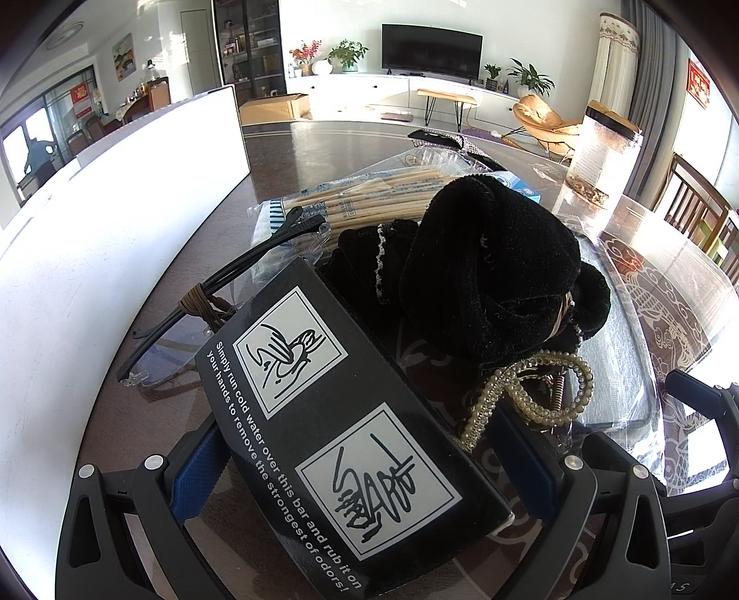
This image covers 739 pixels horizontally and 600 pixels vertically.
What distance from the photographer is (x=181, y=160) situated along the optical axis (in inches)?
5.44

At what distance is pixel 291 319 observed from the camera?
0.082 metres

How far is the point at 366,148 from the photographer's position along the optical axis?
25.6 centimetres

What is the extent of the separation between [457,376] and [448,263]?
6.0 cm

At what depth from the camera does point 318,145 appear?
0.869ft

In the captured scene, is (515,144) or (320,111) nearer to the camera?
(515,144)

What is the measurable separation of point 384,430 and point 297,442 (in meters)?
0.024

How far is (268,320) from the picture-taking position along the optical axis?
0.085 meters

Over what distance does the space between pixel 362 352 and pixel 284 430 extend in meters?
0.030

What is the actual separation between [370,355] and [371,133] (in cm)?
31.6

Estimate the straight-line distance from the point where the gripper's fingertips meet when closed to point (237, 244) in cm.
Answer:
12.1

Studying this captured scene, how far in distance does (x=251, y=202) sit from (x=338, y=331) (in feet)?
0.568

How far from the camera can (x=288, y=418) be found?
0.070m

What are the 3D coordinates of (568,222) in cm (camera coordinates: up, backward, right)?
(7.3, -17.2, 16.4)

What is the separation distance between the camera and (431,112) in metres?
1.552

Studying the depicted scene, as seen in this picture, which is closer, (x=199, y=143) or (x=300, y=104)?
(x=199, y=143)

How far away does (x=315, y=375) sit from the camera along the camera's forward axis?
73mm

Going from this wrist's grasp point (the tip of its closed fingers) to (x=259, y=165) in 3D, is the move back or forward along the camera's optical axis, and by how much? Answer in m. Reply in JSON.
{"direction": "forward", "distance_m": 0.110}

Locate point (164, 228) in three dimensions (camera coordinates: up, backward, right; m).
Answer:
(0.056, -0.144, -0.129)

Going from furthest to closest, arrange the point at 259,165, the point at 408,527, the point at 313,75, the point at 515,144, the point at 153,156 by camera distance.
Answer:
the point at 313,75 → the point at 515,144 → the point at 259,165 → the point at 153,156 → the point at 408,527

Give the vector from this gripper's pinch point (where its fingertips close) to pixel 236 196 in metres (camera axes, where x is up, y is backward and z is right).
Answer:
(0.133, -0.074, -0.106)

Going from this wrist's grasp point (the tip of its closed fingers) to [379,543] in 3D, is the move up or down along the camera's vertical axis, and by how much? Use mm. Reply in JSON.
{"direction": "down", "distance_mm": 20}

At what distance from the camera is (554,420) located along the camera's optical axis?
2.90 inches

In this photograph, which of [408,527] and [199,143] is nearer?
[408,527]

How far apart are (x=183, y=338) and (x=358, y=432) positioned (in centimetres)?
11.8

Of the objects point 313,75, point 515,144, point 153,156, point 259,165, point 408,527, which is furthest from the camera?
point 313,75

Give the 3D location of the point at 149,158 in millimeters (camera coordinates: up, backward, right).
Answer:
(92, -112, -126)
